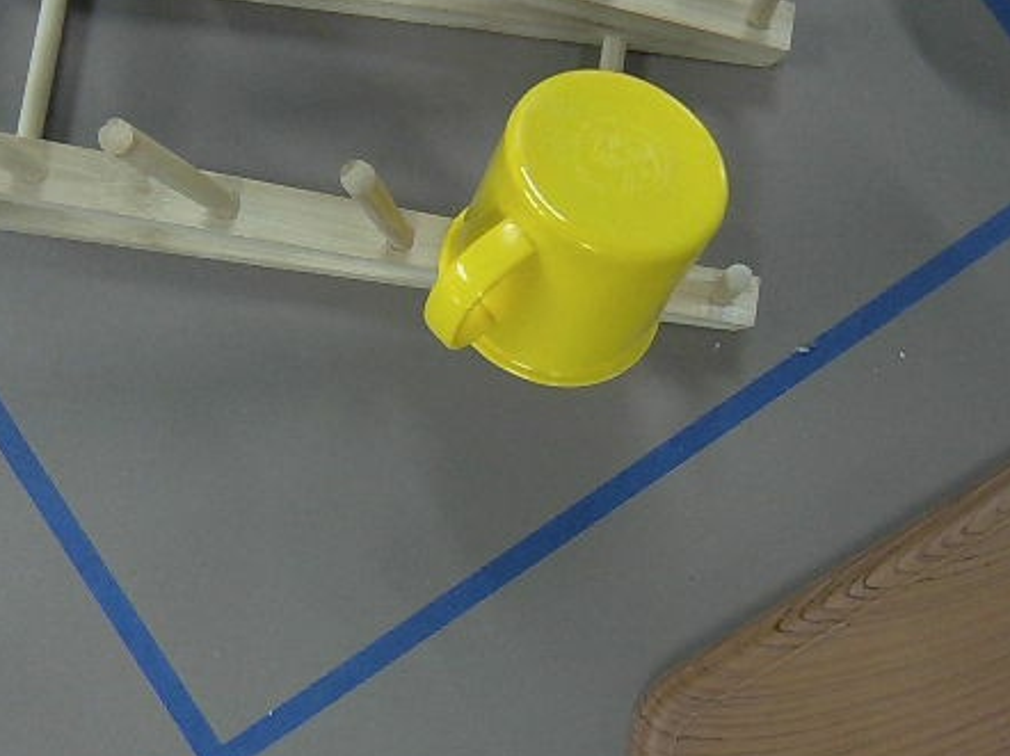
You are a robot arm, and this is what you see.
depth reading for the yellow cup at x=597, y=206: 28.4 centimetres.
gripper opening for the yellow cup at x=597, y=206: 6.1 centimetres.
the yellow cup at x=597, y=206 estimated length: 9.4 centimetres.
